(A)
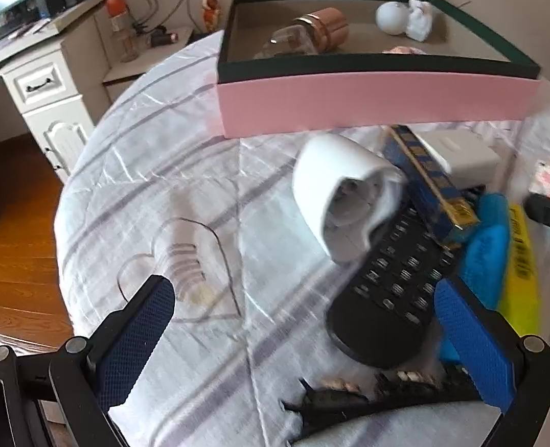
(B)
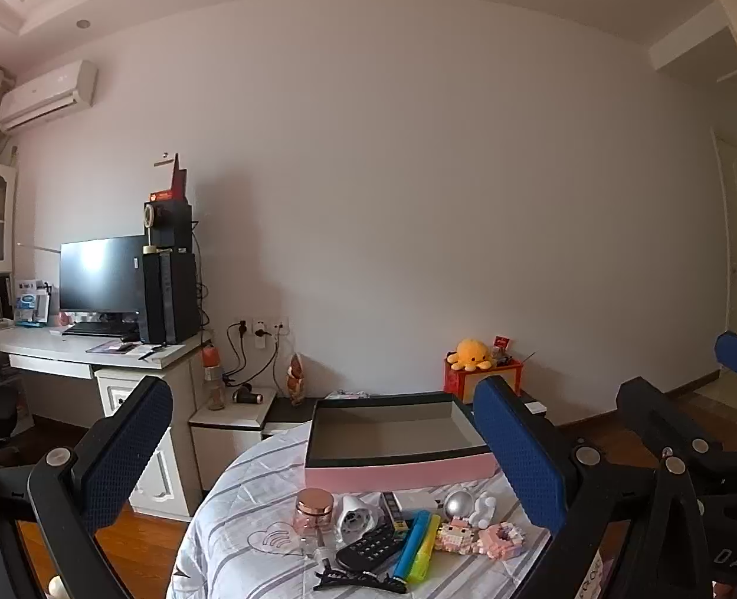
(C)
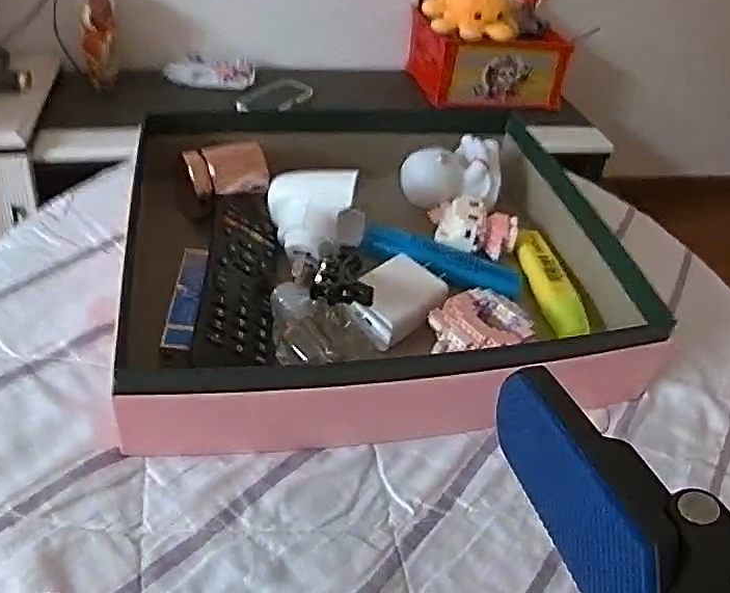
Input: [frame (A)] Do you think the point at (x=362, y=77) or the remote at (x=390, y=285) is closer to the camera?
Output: Looks like the remote at (x=390, y=285).
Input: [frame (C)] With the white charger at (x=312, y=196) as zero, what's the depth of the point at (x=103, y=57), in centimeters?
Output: 77.6 centimetres behind.
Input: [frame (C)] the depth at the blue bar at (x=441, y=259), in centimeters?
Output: Roughly 39.3 centimetres.
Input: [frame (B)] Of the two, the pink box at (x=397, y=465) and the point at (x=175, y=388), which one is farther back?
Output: The point at (x=175, y=388) is the farther one.
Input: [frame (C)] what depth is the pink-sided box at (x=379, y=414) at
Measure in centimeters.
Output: The pink-sided box at (x=379, y=414) sits about 29.2 centimetres away.
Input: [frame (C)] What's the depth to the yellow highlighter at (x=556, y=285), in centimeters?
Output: The camera is 38.5 centimetres from the yellow highlighter at (x=556, y=285).
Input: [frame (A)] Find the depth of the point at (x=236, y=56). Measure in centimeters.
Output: Depth: 29.7 centimetres.
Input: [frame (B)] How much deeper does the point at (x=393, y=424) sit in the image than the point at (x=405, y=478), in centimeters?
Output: Just about 22.1 centimetres.
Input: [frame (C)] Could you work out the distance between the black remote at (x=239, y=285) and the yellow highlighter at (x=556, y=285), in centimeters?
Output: They're about 19.1 centimetres apart.
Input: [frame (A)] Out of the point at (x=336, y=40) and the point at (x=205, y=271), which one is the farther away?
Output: The point at (x=336, y=40) is further away.
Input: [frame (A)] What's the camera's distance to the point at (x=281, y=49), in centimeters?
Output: Approximately 24.1 centimetres.
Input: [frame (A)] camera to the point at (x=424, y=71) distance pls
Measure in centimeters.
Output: 18.7 centimetres or so.
